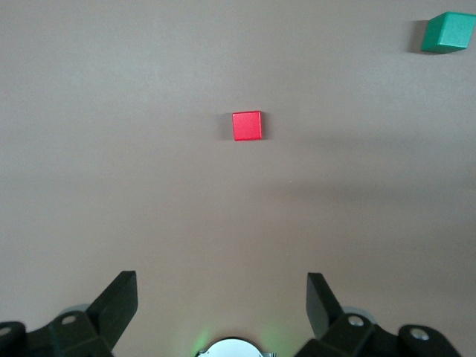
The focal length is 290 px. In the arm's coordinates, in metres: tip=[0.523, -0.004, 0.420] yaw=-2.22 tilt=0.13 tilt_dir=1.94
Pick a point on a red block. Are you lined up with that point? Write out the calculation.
Red block: at (247, 122)
Going straight down, the gripper lands at: (249, 170)
Error right in the picture ≈ 0.000 m
Error up in the picture ≈ 0.096 m
Picture right, in the arm's axes = (cos(yaw), sin(yaw)) = (cos(-2.22), sin(-2.22)) = (-0.605, -0.797)
Picture up, in the arm's axes = (-sin(yaw), cos(yaw)) = (0.797, -0.605)
Move = error right * picture right + error up * picture up = 0.000 * (-0.605, -0.797) + 0.096 * (0.797, -0.605) = (0.077, -0.058) m
Goal = tip + move = (0.523, -0.004) + (0.077, -0.058) = (0.600, -0.062) m
Distance to move = sqrt(0.077^2 + (-0.058)^2) = 0.096 m
Lined up (within 0.02 m)? 0.096 >= 0.02, so no
